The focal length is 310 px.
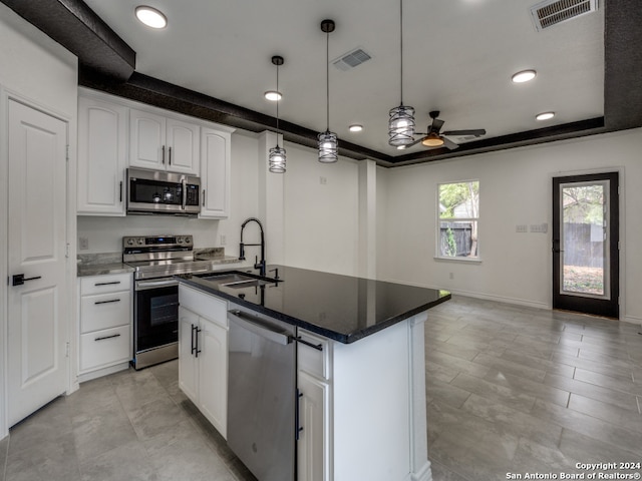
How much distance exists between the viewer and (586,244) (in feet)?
14.5

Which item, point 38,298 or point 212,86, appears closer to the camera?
point 38,298

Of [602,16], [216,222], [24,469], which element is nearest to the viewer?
[24,469]

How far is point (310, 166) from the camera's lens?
16.9ft

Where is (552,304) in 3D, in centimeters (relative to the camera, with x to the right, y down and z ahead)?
(352, 97, 472)

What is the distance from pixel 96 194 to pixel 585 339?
5.31 metres

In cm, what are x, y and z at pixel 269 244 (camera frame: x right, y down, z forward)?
(-71, 5, 425)

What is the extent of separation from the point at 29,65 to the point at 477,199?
588 centimetres

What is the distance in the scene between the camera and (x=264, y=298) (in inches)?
61.4

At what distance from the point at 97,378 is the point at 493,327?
4300mm

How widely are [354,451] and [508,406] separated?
163cm

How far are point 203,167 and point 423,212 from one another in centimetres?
431

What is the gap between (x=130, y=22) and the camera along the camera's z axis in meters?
2.21

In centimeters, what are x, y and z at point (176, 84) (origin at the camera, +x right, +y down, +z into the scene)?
(-145, -156, 311)

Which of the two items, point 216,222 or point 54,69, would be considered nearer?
point 54,69

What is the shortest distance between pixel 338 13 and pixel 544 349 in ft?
12.0

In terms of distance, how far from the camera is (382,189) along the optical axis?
6723mm

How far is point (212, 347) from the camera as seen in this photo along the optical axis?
186 centimetres

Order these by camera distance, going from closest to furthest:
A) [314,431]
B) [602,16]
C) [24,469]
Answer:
1. [314,431]
2. [24,469]
3. [602,16]

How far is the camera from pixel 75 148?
95.9 inches

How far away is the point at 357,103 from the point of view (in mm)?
3600

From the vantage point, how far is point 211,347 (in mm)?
1874

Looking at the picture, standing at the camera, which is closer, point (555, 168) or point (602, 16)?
point (602, 16)
